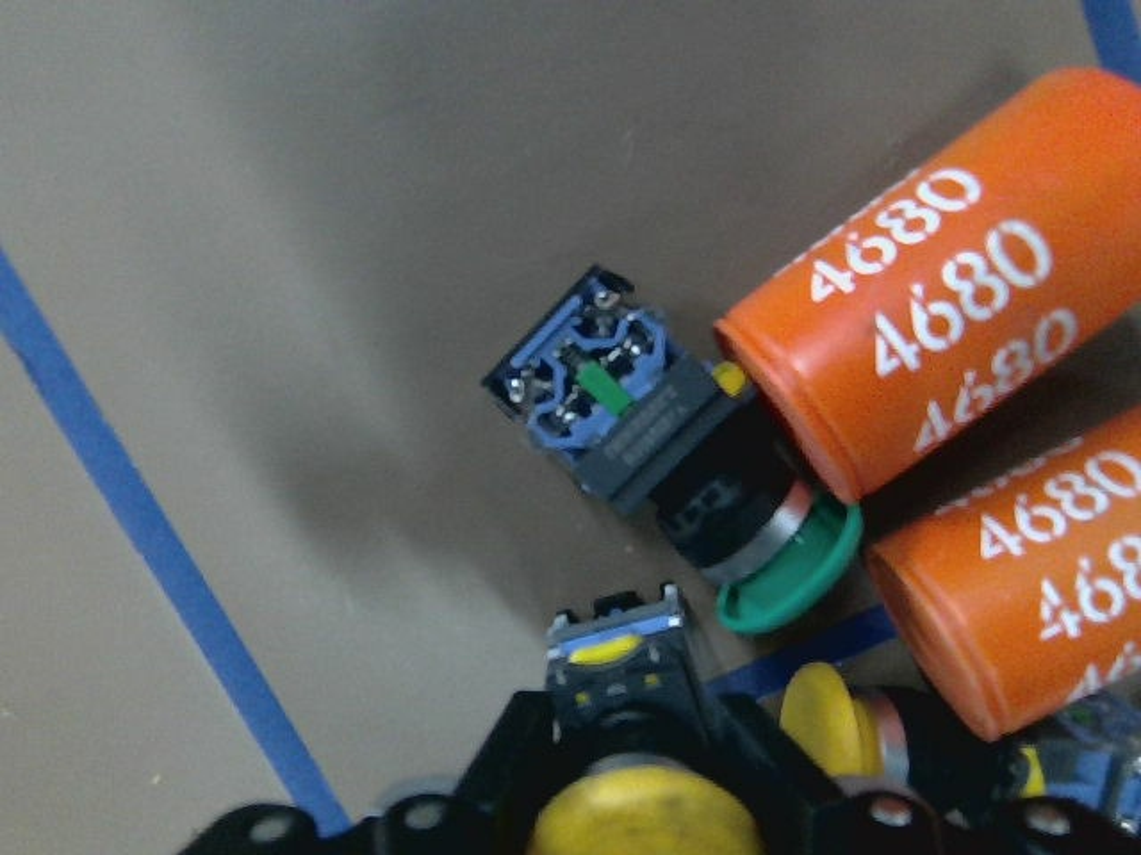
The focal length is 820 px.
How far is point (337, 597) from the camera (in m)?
0.196
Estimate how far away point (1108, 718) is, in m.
0.183
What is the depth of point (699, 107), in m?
0.177
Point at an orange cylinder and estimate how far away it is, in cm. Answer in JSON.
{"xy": [972, 275], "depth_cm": 14.1}
